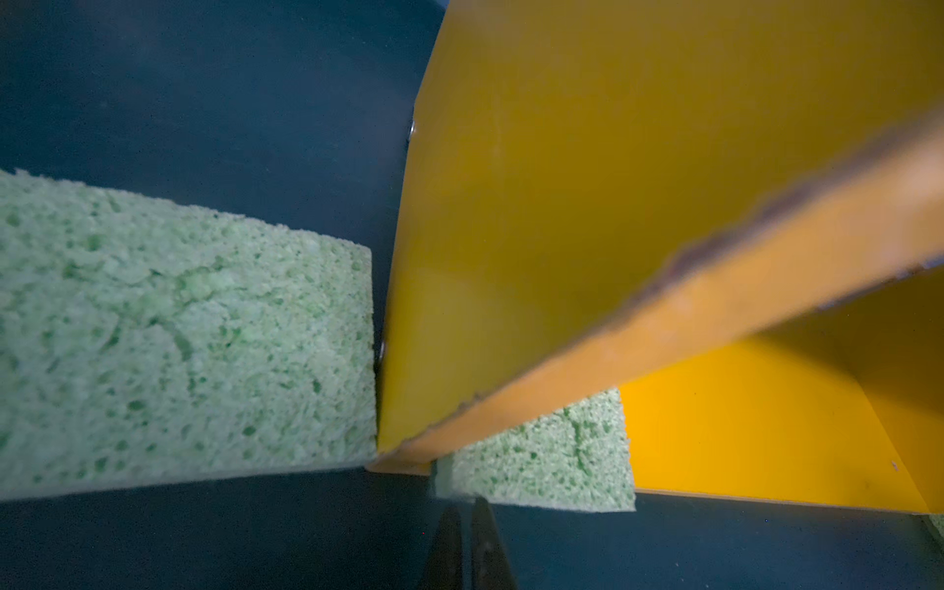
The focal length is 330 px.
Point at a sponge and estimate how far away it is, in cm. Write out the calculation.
Location: (188, 333)
Edges: (188, 206), (188, 479)
Apparent size = 479 − 206 = 273 px
Physical size ≈ 6.7 cm
Depth = focal length × physical size / apparent size = 330 × 6.7 / 273 = 8.1 cm
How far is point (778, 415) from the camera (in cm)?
24.0
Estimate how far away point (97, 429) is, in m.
0.068
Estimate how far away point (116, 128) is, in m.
0.113
